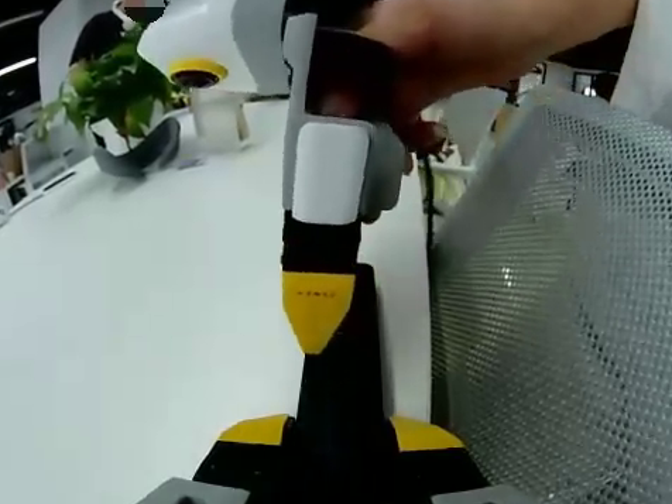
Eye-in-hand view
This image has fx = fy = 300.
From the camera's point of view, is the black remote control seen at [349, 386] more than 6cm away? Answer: yes
